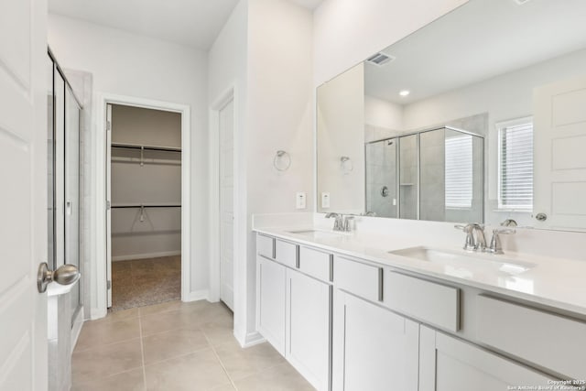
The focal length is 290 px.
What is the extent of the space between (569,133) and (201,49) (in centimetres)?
329

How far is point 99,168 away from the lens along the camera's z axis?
276cm

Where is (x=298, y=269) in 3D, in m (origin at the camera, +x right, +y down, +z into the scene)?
(0.04, 0.44, 1.76)

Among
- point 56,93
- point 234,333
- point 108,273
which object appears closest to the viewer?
point 56,93

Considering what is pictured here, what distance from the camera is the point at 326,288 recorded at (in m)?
1.53

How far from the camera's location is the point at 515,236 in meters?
1.30

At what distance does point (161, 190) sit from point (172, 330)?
3.28 m

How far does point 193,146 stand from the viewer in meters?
3.20

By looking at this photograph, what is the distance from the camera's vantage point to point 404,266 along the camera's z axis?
111 cm

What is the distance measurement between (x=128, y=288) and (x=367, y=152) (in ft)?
10.4

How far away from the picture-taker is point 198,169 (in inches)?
127

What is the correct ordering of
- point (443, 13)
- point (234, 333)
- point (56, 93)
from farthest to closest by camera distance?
point (234, 333)
point (56, 93)
point (443, 13)

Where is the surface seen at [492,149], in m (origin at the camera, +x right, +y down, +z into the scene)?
(0.92, -0.21, 1.36)

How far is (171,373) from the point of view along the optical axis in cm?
189

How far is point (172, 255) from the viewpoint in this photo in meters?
5.27

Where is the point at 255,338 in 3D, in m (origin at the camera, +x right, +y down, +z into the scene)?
(-0.29, 1.10, 2.26)

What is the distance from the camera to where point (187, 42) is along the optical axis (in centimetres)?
312

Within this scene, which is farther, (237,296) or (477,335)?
(237,296)

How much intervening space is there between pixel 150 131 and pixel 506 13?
198 inches

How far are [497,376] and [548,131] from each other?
0.96 m

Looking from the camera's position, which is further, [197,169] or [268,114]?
[197,169]

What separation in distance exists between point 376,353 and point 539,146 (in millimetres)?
1091

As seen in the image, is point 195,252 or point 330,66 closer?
point 330,66
